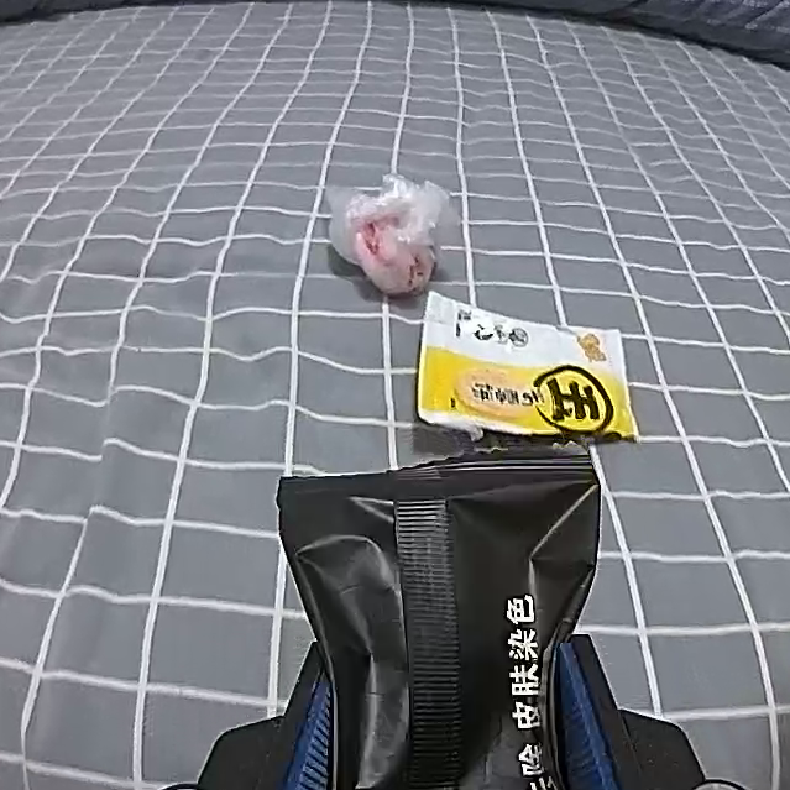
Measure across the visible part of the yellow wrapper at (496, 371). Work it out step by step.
True size ≈ 10.9 cm
Edge pixels: (418, 357), (629, 397)
Size in the image = √((629 − 418)² + (397 − 357)²) = 215 px
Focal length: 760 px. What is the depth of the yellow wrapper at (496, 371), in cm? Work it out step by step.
Distance = focal length × true size ÷ size in the image = 760 × 10.9 ÷ 215 = 38.5 cm
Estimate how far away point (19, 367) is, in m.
0.355
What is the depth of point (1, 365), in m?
0.355
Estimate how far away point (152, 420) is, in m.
0.339
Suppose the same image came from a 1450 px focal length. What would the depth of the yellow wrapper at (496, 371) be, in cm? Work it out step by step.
Distance = focal length × true size ÷ size in the image = 1450 × 10.9 ÷ 215 = 73.5 cm
